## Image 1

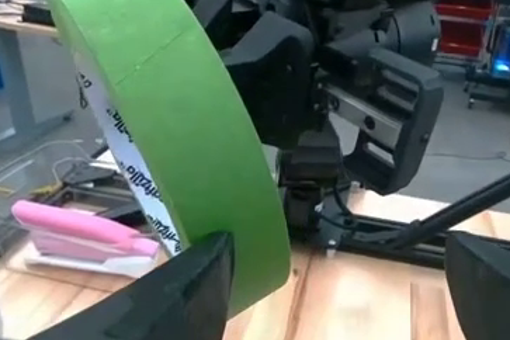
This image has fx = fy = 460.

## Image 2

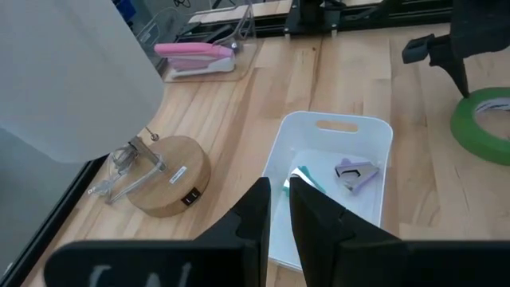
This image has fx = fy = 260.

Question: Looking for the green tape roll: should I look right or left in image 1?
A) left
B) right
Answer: A

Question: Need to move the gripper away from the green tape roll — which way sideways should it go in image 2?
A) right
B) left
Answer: B

